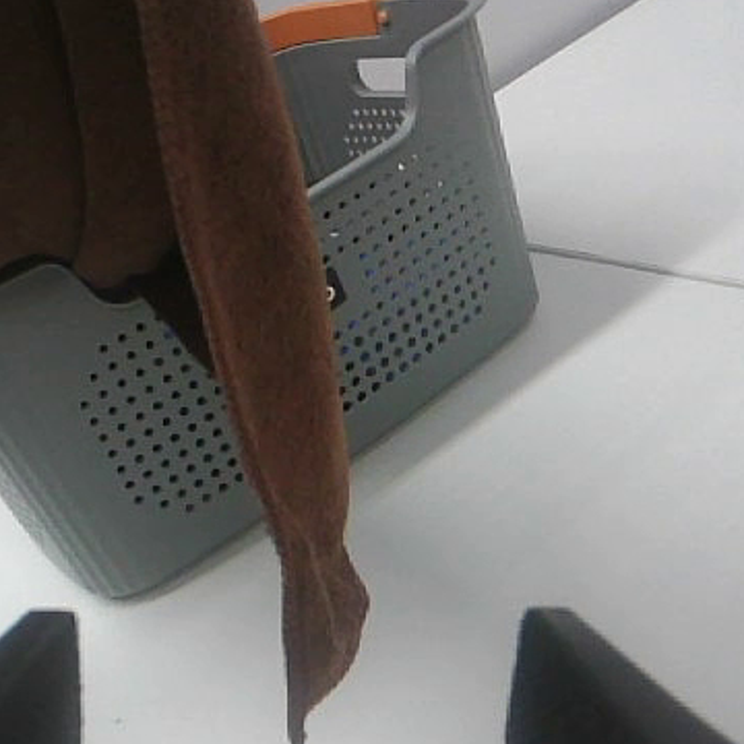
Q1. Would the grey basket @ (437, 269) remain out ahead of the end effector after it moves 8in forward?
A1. Yep

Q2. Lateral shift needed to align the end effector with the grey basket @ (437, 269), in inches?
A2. right: 3.2

